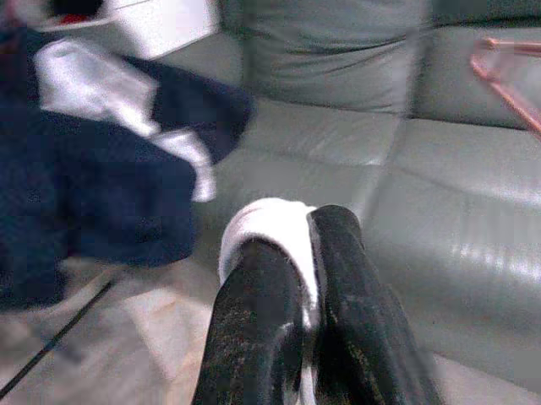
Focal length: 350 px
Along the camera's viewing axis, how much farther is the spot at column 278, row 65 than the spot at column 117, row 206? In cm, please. 52.6 cm.
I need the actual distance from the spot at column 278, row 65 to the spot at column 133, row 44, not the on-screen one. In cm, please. 38.2 cm.
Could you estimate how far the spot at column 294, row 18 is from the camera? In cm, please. 91.3 cm.
